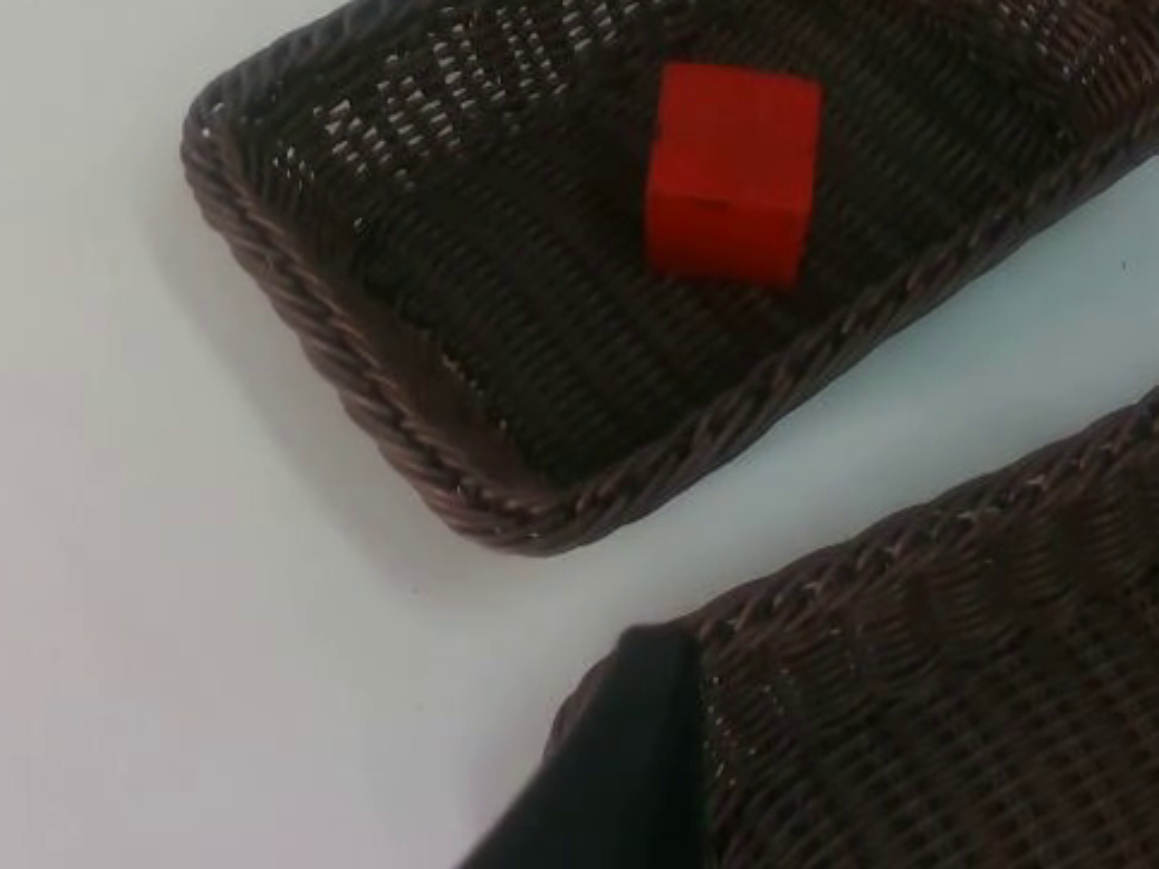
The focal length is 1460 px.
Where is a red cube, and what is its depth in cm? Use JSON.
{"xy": [738, 137], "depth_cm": 44.2}
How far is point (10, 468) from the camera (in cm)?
45.1
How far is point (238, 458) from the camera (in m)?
0.46
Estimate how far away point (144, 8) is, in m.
0.55
